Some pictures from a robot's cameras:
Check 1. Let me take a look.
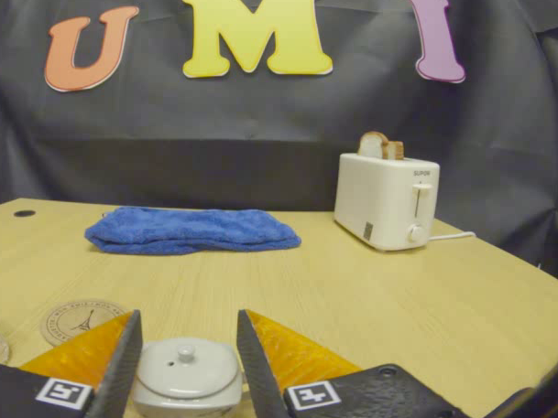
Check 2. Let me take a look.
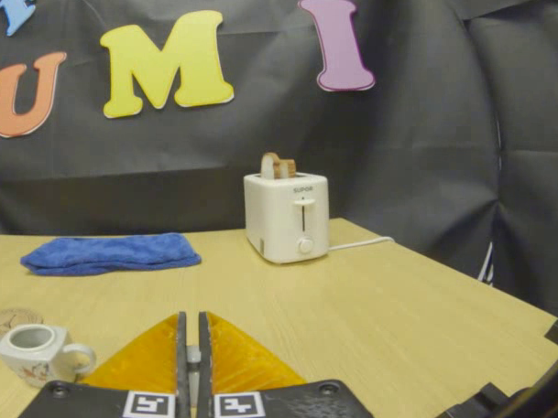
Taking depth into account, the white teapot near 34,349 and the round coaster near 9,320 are 18.2 centimetres apart.
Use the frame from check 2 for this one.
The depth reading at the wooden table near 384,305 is 36.1 centimetres.
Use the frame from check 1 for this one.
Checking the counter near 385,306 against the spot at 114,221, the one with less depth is the counter near 385,306.
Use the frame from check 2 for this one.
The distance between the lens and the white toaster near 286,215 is 49.4 centimetres.
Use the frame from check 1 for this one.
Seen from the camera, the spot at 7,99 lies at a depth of 53.8 centimetres.
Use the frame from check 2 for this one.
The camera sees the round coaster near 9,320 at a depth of 23.6 centimetres.
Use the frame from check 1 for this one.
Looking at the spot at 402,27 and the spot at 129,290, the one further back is the spot at 402,27.
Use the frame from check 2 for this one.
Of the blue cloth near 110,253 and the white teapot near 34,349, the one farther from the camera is the blue cloth.
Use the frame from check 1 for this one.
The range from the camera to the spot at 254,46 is 59.4 centimetres.
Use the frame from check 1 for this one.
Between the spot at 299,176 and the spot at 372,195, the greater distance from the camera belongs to the spot at 299,176.
